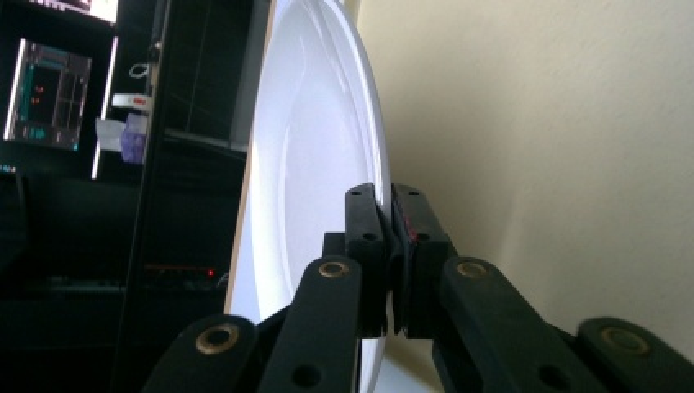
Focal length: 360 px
point (172, 200) camera range - 164.8 centimeters
point (149, 184) depth - 119.0 centimeters
point (99, 35) distance from lens - 141.5 centimeters
estimated depth of point (586, 289) - 13.4 centimeters
